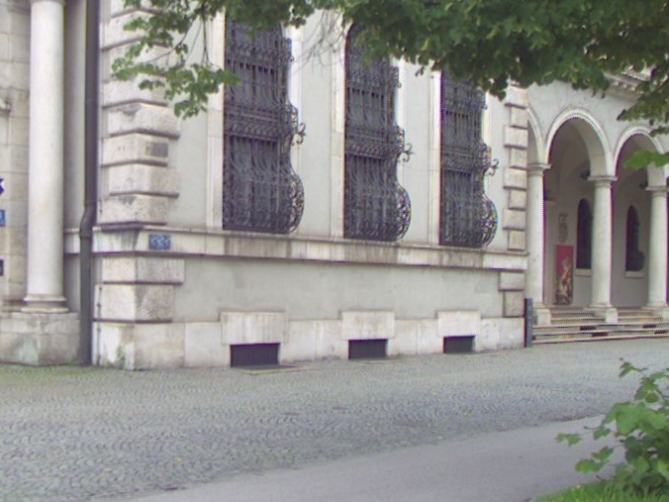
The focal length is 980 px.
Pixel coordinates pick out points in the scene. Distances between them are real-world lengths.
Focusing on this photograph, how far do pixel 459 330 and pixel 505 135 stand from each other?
14.3 ft

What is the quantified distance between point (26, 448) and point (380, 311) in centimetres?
1115

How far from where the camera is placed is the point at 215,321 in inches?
605

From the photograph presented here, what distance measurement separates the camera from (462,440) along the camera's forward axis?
925 cm

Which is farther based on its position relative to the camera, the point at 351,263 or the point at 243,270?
the point at 351,263

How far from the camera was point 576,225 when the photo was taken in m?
36.2

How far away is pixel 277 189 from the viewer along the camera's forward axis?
1698 cm

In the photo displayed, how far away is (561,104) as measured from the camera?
27842mm

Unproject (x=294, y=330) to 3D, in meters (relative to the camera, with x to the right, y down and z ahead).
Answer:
(-0.69, 1.28, 16.83)

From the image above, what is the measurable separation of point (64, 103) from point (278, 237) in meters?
4.10

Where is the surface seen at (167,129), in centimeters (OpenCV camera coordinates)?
(-248, -176, 1466)

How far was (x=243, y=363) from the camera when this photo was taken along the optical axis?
15726 millimetres

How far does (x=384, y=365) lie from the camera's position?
17.1 metres

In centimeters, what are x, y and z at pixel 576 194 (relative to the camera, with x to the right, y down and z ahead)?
(804, -179, 3626)

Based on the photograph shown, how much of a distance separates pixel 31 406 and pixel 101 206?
4.66m

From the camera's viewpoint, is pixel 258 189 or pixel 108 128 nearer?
pixel 108 128

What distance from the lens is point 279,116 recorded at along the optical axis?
16.8m

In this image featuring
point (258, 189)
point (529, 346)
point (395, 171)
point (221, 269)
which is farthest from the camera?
point (529, 346)

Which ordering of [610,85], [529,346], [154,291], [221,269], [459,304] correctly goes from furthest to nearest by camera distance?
[529,346], [459,304], [221,269], [154,291], [610,85]

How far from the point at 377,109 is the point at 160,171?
5.85 m

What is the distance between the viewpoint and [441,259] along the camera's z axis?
20291 mm

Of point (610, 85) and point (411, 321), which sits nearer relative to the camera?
point (610, 85)

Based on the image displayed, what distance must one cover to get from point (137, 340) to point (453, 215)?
919 centimetres
